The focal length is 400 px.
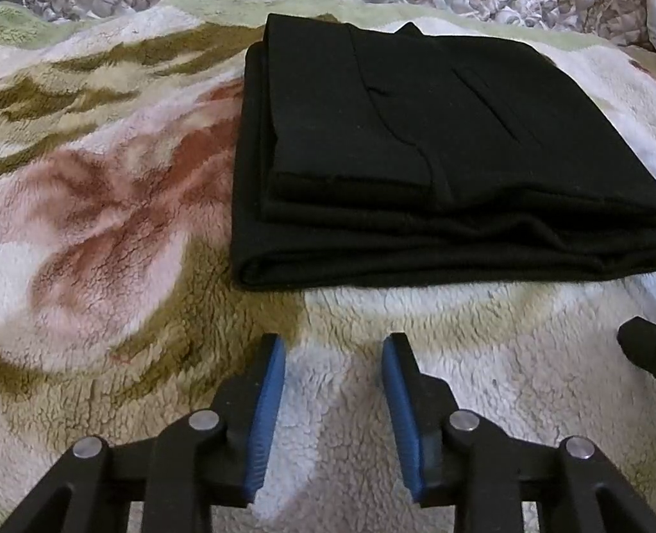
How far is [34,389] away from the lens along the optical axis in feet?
0.359

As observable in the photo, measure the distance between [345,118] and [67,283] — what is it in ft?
0.451

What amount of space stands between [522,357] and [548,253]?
0.041m

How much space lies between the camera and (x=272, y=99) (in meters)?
0.153

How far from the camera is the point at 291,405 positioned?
0.114 meters

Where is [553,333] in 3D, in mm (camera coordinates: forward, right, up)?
(129, 84, -26)

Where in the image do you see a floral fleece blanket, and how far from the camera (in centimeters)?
[48,251], 15.4 centimeters

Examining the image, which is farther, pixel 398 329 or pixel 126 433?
pixel 398 329

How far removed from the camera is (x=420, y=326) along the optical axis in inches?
5.20

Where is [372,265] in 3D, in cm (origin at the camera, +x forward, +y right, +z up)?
(13.3, 1.5, 0.0)

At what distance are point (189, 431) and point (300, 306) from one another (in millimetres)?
67

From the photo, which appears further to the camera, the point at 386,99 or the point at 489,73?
the point at 489,73

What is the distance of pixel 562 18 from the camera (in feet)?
1.248

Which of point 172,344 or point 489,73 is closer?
point 172,344

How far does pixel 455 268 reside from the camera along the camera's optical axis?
13.8 centimetres

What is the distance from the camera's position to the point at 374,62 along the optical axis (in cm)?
19.5

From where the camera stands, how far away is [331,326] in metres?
0.132
